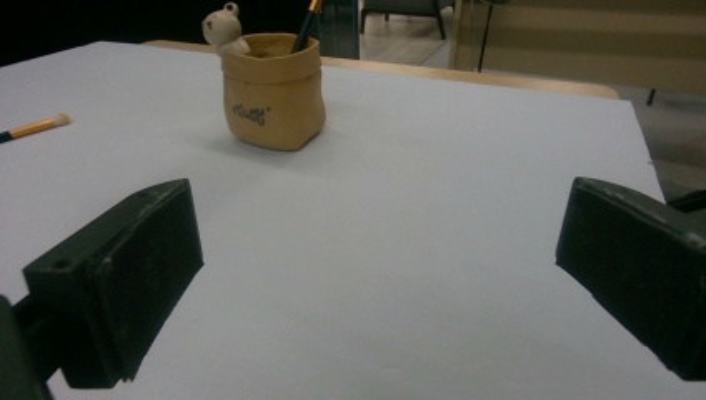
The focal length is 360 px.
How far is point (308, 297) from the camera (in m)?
0.182
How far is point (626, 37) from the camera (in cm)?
121.5
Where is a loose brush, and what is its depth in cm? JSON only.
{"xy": [39, 127], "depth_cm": 34.8}
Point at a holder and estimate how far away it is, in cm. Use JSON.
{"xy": [273, 92], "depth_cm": 26.9}
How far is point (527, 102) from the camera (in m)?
0.360
